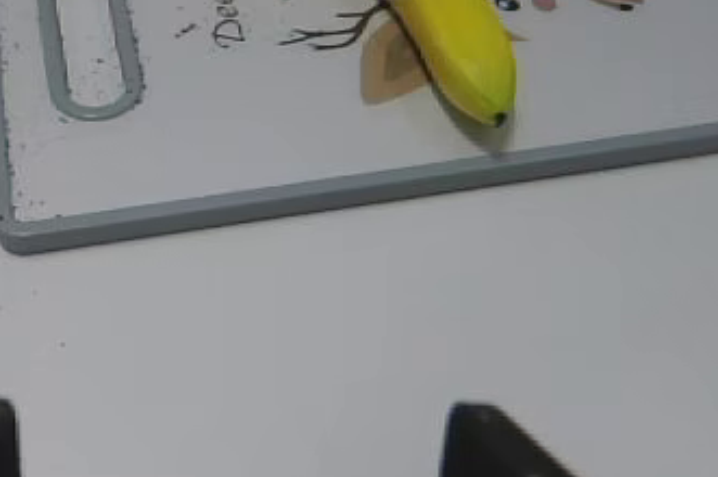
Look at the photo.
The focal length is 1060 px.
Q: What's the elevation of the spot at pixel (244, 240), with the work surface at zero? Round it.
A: 0 cm
